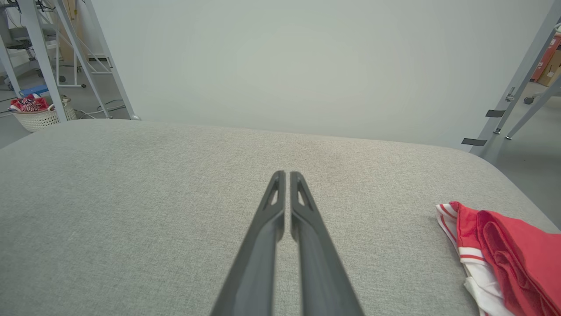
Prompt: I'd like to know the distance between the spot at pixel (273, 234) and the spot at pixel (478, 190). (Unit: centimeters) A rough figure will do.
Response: Straight line: 42 centimeters.

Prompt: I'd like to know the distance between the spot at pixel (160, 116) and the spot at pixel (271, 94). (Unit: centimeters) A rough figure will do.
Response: Straight line: 46 centimeters.

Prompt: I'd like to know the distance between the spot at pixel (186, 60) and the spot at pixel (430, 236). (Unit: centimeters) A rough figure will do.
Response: Straight line: 73 centimeters.

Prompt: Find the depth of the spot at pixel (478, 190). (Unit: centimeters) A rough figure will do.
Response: Looks like 34 centimeters.

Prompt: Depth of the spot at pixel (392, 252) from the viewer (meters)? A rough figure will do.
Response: Approximately 0.25 meters.

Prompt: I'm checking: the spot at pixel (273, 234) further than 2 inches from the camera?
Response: yes

